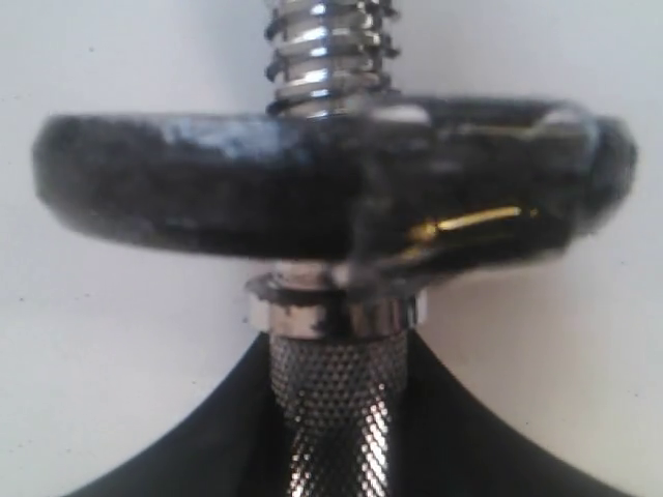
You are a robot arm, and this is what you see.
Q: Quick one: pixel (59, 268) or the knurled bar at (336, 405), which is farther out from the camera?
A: Pixel (59, 268).
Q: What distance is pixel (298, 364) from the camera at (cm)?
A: 8.5 centimeters.
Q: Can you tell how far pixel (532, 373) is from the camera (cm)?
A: 14.9 centimeters.
